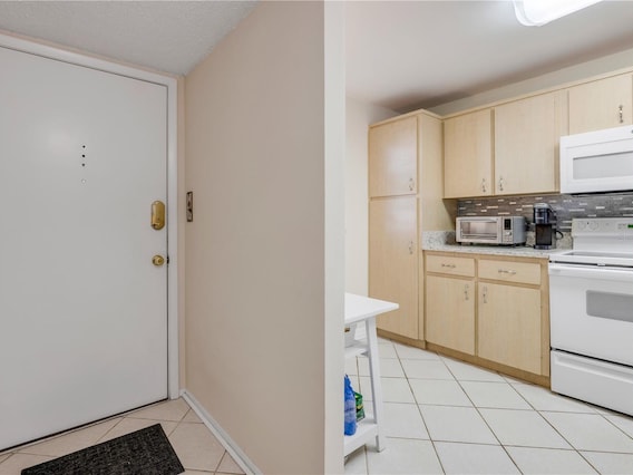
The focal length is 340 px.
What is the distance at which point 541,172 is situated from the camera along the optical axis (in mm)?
2731

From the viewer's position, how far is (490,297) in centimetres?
273

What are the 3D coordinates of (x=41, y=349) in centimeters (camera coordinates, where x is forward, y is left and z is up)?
(177, 149, -60)

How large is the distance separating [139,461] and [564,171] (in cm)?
323

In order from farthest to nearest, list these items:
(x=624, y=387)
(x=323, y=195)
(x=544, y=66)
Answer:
1. (x=544, y=66)
2. (x=624, y=387)
3. (x=323, y=195)

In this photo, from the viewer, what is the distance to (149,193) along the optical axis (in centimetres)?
210

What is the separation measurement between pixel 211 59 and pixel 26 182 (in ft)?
3.91

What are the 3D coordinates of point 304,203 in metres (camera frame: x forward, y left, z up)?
(1.28, 0.05, 0.13)

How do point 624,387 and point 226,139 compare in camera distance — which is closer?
point 226,139

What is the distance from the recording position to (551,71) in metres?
2.87

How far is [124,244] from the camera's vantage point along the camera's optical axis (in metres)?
2.01

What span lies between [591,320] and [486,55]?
1.97 meters

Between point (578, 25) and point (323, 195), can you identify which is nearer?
point (323, 195)

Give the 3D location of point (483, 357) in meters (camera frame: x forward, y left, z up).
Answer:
(2.77, -1.33, -0.96)

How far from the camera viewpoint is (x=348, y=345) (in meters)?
1.68

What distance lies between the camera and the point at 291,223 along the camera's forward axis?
1.35 metres

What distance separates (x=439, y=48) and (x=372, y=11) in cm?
70

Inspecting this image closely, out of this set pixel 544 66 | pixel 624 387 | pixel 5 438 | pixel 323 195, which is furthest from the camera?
pixel 544 66

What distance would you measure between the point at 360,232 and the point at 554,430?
83.8 inches

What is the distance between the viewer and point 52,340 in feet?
5.89

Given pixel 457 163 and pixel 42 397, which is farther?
pixel 457 163

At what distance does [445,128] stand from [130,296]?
305 centimetres

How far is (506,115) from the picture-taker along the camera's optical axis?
2.89m
